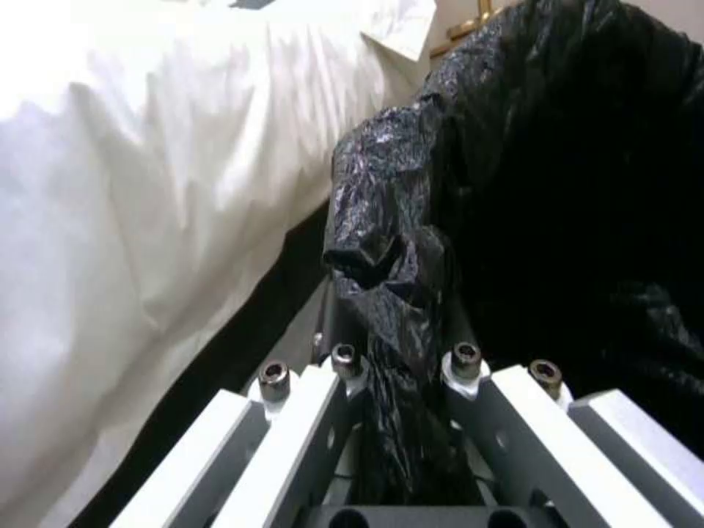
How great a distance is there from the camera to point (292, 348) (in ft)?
1.793

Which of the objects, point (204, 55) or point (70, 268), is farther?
point (204, 55)

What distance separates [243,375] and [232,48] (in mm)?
310

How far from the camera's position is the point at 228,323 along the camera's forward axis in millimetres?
424

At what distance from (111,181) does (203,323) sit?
0.138 metres

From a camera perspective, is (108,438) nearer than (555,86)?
No

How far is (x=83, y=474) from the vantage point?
24.9 cm

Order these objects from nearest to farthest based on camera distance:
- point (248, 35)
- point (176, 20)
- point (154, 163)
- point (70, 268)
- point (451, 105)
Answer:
point (451, 105) < point (70, 268) < point (154, 163) < point (176, 20) < point (248, 35)

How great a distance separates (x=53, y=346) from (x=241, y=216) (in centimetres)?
19.7

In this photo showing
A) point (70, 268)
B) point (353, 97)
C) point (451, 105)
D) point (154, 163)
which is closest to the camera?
point (451, 105)

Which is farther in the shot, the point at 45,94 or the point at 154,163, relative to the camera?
the point at 154,163

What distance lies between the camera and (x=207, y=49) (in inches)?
15.98

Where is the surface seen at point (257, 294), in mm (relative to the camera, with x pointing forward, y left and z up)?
(478, 128, -26)

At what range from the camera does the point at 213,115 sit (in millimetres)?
383

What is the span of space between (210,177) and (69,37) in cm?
13.3

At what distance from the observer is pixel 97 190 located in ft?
0.879

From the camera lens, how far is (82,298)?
0.247m

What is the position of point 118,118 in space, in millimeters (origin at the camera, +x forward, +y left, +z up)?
(292, 193, 92)

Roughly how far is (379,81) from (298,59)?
11.23 inches

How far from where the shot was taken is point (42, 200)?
0.236m

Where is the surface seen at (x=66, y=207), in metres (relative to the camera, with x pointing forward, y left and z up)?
(0.247, 0.200, 0.032)

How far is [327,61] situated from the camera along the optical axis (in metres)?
0.639

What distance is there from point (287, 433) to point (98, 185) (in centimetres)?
27.3
